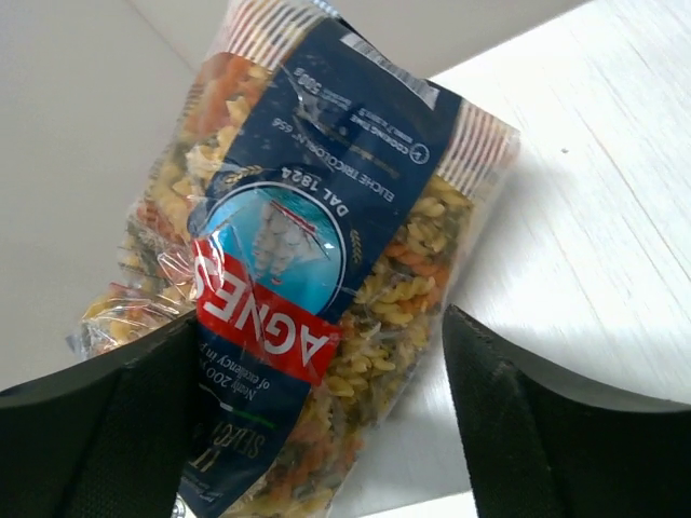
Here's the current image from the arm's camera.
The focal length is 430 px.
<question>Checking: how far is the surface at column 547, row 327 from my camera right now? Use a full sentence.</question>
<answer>The surface at column 547, row 327 sits 17.0 cm from the camera.</answer>
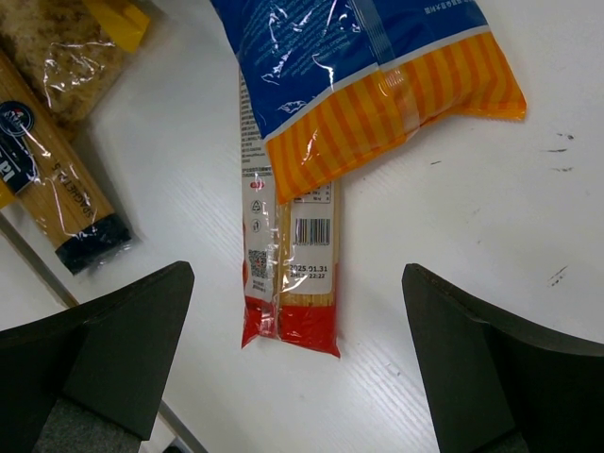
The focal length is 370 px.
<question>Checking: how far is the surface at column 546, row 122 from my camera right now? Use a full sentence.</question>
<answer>The surface at column 546, row 122 sits 25.3 cm from the camera.</answer>
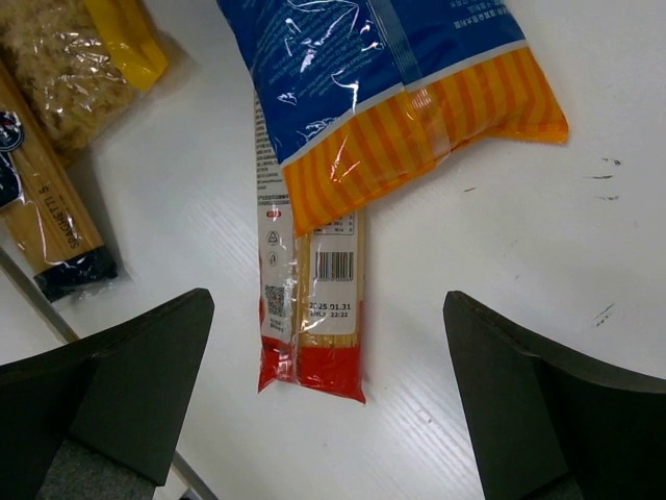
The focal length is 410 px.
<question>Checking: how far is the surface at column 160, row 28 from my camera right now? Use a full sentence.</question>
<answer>The surface at column 160, row 28 sits 34.4 cm from the camera.</answer>
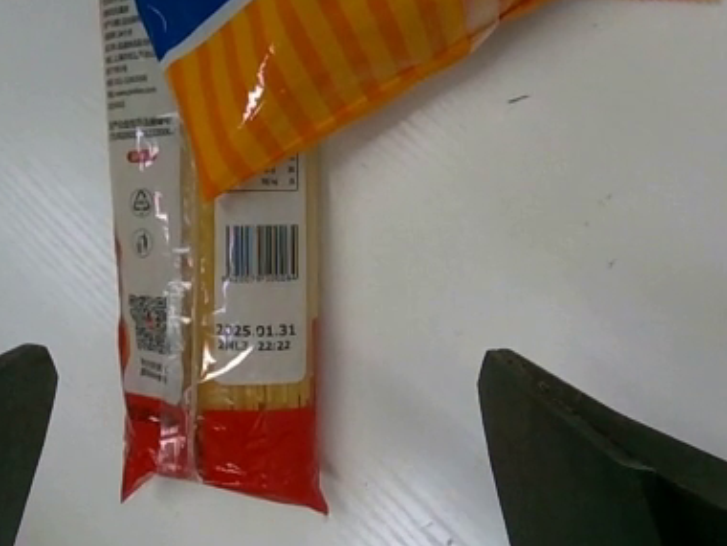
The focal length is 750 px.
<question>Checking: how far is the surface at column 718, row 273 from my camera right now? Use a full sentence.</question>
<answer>The surface at column 718, row 273 sits 26.9 cm from the camera.</answer>
